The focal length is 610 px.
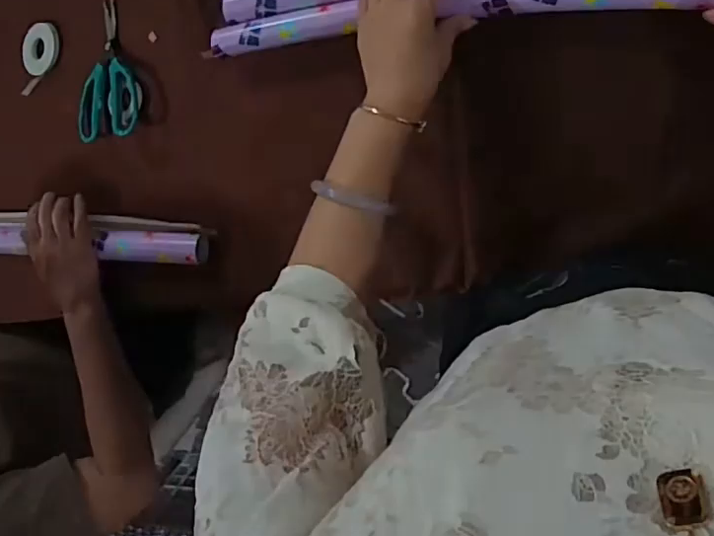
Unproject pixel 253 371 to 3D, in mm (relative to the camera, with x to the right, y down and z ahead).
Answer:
(-66, 62, 370)

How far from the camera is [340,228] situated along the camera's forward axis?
41.2 centimetres

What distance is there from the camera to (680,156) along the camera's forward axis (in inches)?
17.98

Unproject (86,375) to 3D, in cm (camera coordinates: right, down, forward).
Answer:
(-33.6, 11.9, 67.5)

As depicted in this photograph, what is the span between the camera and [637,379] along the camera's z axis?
23.9cm

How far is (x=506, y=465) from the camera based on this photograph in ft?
0.70

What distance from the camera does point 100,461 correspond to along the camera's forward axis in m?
0.67

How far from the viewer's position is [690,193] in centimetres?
46.4

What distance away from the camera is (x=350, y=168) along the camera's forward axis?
1.401 ft

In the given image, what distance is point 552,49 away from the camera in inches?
18.13

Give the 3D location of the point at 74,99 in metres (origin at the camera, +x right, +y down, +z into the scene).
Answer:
(-0.337, -0.188, 0.626)

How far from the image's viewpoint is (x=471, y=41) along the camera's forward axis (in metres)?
0.48
